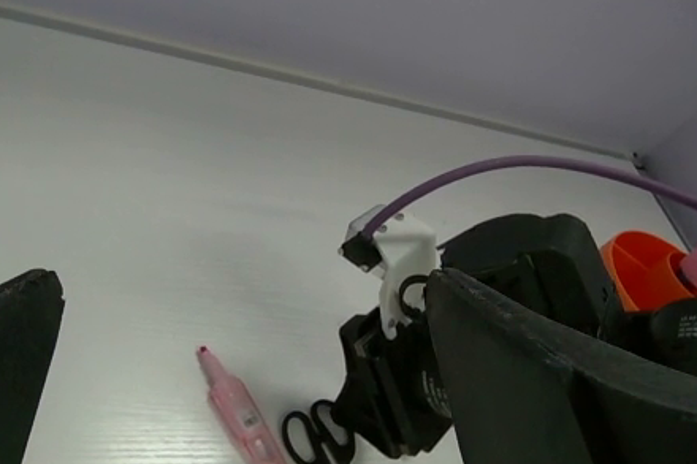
In gripper-forward terms, how far away is the scissors from the tips? A rough figure will do. -> About 7 cm
Could you estimate how far the pink pen is from the fingertips of the gripper? A rough figure will do. -> About 33 cm
Which direction and how far sideways to align the fingertips with the scissors? A rough figure will do. -> Right by 6 cm
